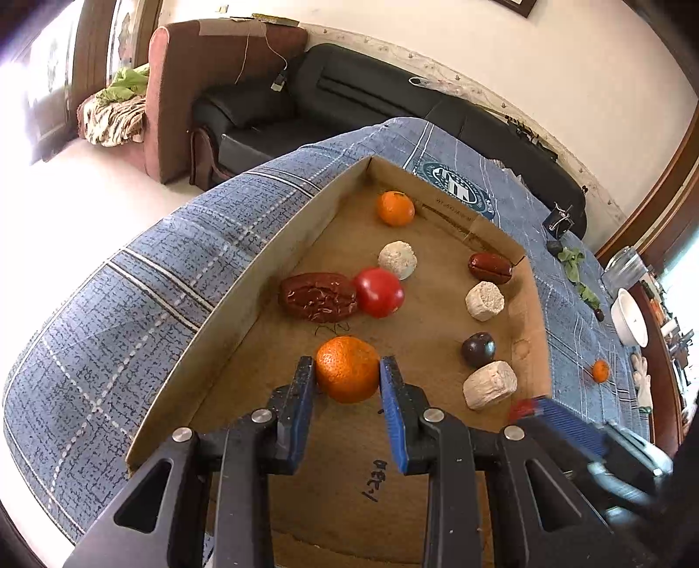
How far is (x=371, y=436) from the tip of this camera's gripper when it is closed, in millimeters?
42

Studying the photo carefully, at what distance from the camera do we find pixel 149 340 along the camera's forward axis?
0.362 feet

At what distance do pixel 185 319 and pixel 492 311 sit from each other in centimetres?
21.2

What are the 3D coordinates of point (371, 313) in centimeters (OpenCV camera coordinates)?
(1.4, 1.1, 15.8)

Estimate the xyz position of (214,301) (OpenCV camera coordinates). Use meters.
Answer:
(-0.076, 0.004, 0.139)

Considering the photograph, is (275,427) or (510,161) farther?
(510,161)

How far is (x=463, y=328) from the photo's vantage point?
194 mm

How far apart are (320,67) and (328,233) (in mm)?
1480

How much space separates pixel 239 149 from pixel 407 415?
46.84 inches

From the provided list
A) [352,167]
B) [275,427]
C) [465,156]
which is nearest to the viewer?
[275,427]

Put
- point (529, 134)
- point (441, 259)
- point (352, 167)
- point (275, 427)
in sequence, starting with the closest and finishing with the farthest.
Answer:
point (275, 427) → point (352, 167) → point (441, 259) → point (529, 134)

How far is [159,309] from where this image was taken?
121 millimetres

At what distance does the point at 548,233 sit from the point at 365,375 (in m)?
0.565

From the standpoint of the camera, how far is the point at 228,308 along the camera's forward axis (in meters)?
0.111

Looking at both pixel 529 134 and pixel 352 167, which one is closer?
pixel 352 167

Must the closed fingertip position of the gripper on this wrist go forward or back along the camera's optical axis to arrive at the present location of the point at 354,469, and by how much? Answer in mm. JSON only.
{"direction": "back", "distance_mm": 18}

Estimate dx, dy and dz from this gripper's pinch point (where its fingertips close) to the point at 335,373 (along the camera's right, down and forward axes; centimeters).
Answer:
(-0.5, -0.1, -1.9)

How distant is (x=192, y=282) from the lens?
5.39 inches

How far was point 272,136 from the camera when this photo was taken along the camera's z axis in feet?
3.294

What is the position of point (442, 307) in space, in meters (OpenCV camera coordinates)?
(0.073, 0.010, 0.198)

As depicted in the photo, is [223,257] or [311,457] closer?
[311,457]

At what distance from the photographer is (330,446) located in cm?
11.7

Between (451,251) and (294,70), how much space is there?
5.077ft

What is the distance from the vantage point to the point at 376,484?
0.111 meters

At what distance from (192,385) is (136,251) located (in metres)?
0.105

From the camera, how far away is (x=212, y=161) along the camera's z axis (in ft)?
3.477

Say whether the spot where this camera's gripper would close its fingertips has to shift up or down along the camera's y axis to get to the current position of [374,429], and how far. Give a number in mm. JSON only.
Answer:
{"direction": "down", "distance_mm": 36}
